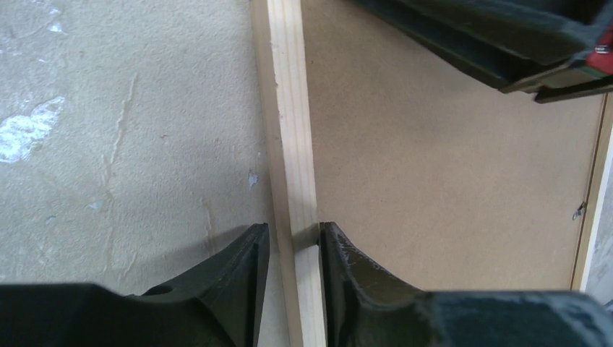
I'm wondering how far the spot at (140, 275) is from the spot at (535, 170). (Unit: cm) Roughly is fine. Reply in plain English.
~29 cm
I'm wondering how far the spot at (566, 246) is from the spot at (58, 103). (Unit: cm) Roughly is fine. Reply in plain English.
~43 cm
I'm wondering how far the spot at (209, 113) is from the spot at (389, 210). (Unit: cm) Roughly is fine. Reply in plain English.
~11 cm
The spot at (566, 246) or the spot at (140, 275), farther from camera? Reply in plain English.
The spot at (566, 246), it's more distant.
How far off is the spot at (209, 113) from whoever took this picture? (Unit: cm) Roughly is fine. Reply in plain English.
13 cm or so.
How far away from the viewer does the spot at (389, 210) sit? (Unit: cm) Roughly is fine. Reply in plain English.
18 cm from the camera.
